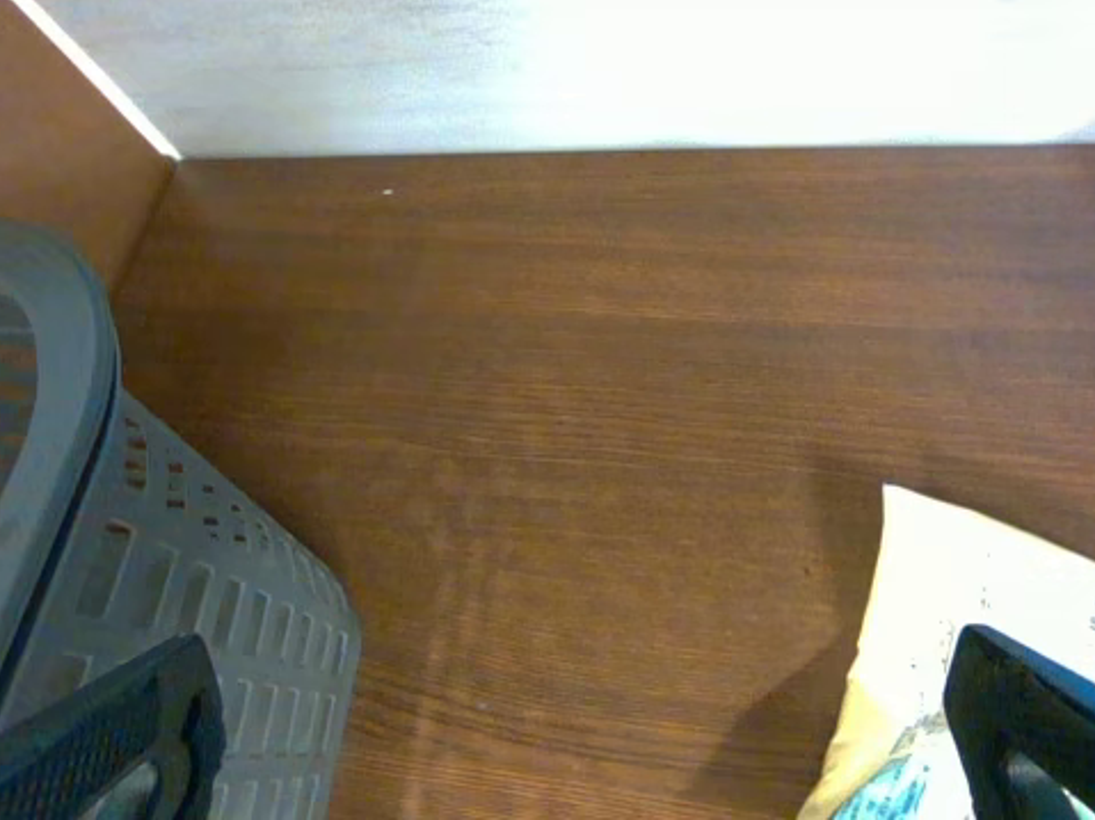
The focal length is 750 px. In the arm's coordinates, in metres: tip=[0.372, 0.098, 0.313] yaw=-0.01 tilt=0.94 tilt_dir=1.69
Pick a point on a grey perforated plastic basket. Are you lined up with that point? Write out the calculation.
Grey perforated plastic basket: pixel (65, 544)
Spot straight below the gripper: (691, 759)
Offset right in the image ≈ -0.136 m
Offset up in the image ≈ 0.037 m
Image right, in the arm's axes = (cos(yaw), sin(yaw)) = (cos(-0.01), sin(-0.01)) = (1.000, -0.010)
Image up, in the arm's axes = (-sin(yaw), cos(yaw)) = (0.010, 1.000)
Move = offset right * image right + offset up * image up = -0.136 * (1.000, -0.010) + 0.037 * (0.010, 1.000) = (-0.136, 0.038) m
Target = tip + move = (0.372, 0.098) + (-0.136, 0.038) = (0.236, 0.136) m
Distance to move = sqrt((-0.136)^2 + 0.038^2) = 0.141 m
Lined up (within 0.02 m)? 0.141 >= 0.02, so no
